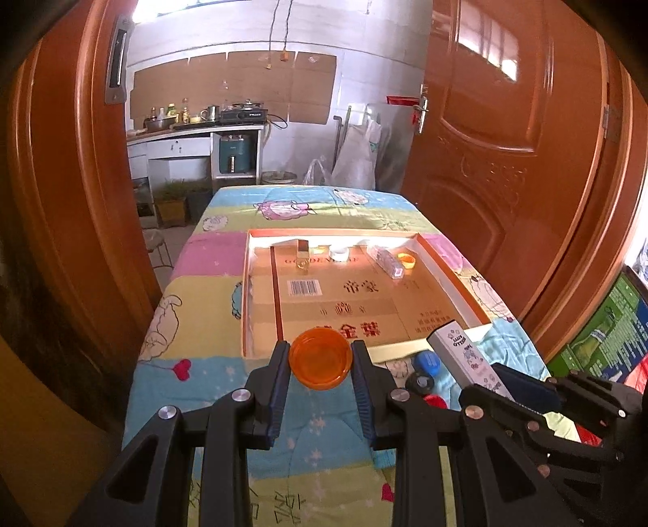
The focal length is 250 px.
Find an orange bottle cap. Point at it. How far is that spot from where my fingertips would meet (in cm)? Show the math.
Where the fingertips would meet: at (321, 348), depth ≈ 13.1 cm
Orange bottle cap: at (320, 355), depth ≈ 11.8 cm
Ahead = object depth - fingertip depth = 11.8 - 13.1 = -1.3 cm
Right of the fingertips ≈ 0.0 cm
Down from the fingertips ≈ 0.0 cm
Straight-line distance = √(ahead² + right² + down²) = √((-1.3)² + 0.0² + 0.0²) = 1.3 cm
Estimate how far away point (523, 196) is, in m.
0.48
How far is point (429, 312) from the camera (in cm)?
31.4
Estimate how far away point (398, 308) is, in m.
0.31
